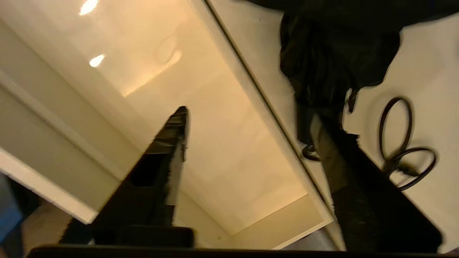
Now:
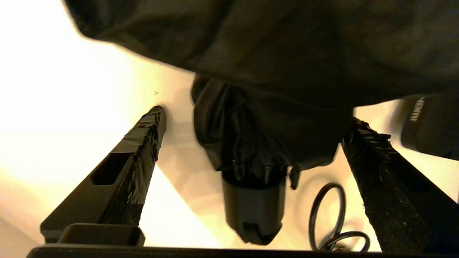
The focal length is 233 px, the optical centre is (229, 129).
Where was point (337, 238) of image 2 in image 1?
[403, 153]
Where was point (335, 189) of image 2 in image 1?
[400, 103]
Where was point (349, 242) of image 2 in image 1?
[416, 159]
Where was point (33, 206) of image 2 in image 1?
[149, 135]
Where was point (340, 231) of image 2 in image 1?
[407, 147]
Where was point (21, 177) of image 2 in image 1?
[141, 112]
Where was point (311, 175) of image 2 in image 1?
[378, 88]
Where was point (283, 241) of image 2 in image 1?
hidden
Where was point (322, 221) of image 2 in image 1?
[388, 135]
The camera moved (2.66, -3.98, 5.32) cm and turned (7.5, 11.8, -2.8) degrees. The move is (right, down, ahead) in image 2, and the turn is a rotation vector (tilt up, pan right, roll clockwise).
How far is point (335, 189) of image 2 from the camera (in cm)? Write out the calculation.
Same point in image 1: (400, 103)
Lens distortion: small
Without the rotation = (400, 103) rotated by (-7.5, -11.8, 2.8) degrees = (335, 141)
Disparity in y = 141 − 189 = -48 px
Pixels from centre = 141 − 129 = 12 px
Depth = (focal length × move down − pixels from centre × move ahead) / disparity = (233 × (-3.98) − 12 × 5.32) / (-48) = (-927.34 − 63.84) / (-48) = -991.18 / (-48) = 20.6 cm
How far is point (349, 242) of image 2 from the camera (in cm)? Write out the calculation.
Same point in image 1: (416, 159)
Lens distortion: small
Without the rotation = (416, 159) rotated by (-7.5, -11.8, 2.8) degrees = (349, 192)
Disparity in y = 192 − 242 = -50 px
Pixels from centre = 192 − 129 = 63 px
Depth = (focal length × move down − pixels from centre × move ahead) / disparity = (233 × (-3.98) − 63 × 5.32) / (-50) = (-927.34 − 335.16) / (-50) = -1262.5 / (-50) = 25.2 cm
